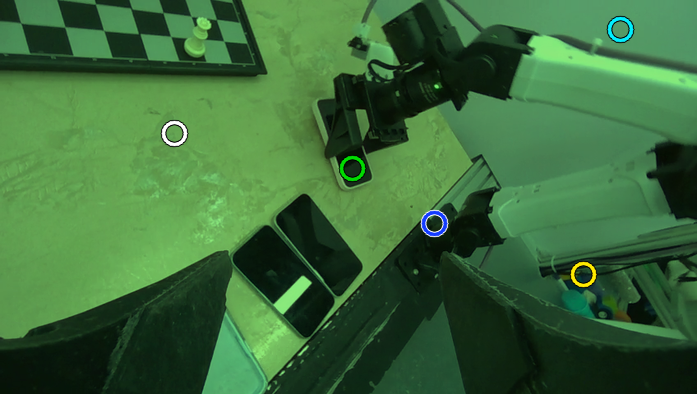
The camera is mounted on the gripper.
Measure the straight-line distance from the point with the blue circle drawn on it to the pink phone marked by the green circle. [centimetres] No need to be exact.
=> roughly 20 centimetres
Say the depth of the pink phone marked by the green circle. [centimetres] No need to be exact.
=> roughly 57 centimetres
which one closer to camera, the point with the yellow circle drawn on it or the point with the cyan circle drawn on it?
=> the point with the cyan circle drawn on it
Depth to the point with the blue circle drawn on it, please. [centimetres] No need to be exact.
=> roughly 65 centimetres
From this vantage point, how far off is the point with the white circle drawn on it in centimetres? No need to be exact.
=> roughly 44 centimetres
